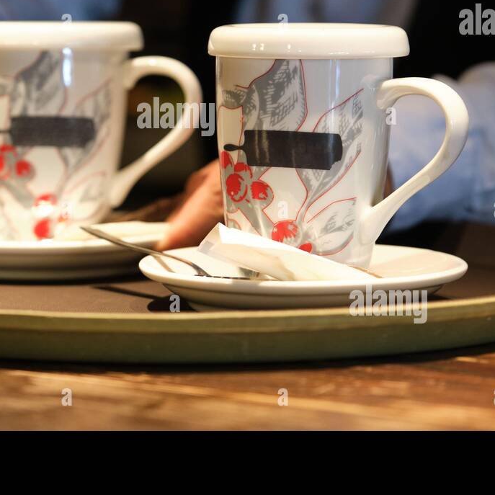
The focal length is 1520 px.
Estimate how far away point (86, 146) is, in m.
0.804
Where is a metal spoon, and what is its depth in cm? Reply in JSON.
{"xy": [154, 253], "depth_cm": 68.5}
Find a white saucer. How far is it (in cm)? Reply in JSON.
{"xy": [297, 292], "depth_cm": 63.7}
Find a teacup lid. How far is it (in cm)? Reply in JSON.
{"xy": [308, 40], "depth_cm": 67.6}
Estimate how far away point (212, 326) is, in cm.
60.2
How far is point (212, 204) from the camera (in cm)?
75.7
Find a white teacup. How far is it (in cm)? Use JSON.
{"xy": [317, 132], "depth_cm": 68.6}
